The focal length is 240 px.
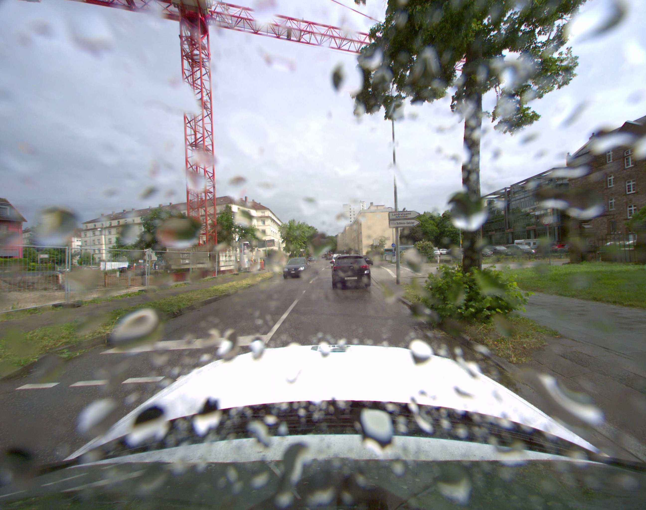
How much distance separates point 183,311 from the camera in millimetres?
7599

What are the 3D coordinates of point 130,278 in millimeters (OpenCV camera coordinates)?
(-30651, 3754, 37560)

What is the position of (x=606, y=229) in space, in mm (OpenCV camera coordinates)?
(46757, -3943, 40541)

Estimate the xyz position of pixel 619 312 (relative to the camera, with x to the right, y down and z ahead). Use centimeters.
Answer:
(564, 112, 467)

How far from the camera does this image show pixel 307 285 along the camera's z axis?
12522 mm

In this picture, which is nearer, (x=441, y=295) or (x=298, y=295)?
(x=441, y=295)

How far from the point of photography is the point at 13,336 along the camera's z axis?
462cm

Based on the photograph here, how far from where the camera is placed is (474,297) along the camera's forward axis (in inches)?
194

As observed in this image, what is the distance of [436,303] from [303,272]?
13606 millimetres

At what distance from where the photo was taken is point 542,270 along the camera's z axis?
11.5 metres

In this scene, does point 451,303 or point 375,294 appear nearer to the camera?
point 451,303

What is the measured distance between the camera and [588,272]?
927 cm

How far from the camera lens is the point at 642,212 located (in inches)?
1169

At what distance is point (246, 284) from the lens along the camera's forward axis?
13.8 m

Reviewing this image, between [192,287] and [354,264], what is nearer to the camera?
[354,264]

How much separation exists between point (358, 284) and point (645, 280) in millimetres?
8635

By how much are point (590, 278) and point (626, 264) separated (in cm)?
665

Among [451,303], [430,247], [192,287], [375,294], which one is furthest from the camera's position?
[430,247]

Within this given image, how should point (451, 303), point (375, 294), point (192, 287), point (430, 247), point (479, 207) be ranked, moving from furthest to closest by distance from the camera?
point (430, 247) → point (192, 287) → point (375, 294) → point (479, 207) → point (451, 303)

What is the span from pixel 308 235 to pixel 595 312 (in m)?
59.0

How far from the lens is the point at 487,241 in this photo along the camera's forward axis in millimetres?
72347

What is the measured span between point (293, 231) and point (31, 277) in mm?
46754

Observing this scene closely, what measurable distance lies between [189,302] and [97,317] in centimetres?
243
